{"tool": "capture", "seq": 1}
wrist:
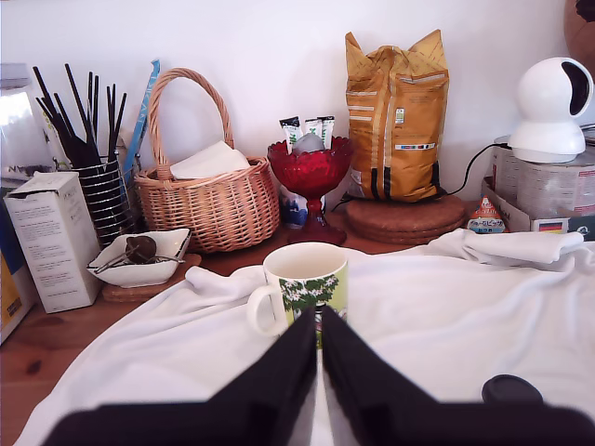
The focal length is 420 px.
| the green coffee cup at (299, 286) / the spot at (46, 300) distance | 32.9 cm |
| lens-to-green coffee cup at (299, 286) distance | 37.1 cm |
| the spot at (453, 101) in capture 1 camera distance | 70.0 cm |
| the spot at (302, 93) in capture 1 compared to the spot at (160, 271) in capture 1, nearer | the spot at (160, 271) in capture 1 |
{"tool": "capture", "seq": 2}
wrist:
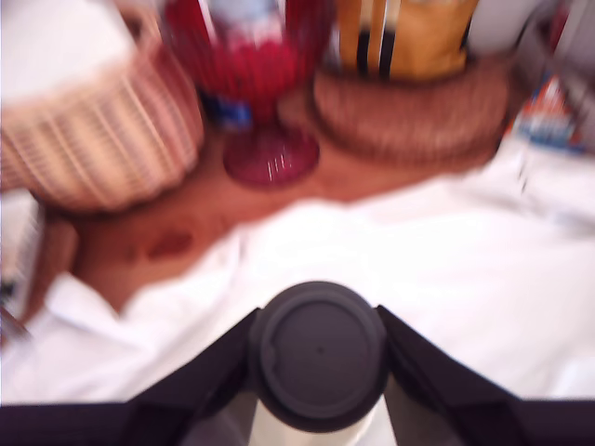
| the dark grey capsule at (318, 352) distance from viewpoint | 8.9 cm |
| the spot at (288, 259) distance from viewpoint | 31.0 cm |
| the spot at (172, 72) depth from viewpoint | 33.6 cm |
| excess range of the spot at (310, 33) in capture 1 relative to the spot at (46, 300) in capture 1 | 16.8 cm |
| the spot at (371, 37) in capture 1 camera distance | 66.9 cm |
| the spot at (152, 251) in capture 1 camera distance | 54.2 cm |
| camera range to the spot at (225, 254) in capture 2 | 30.9 cm |
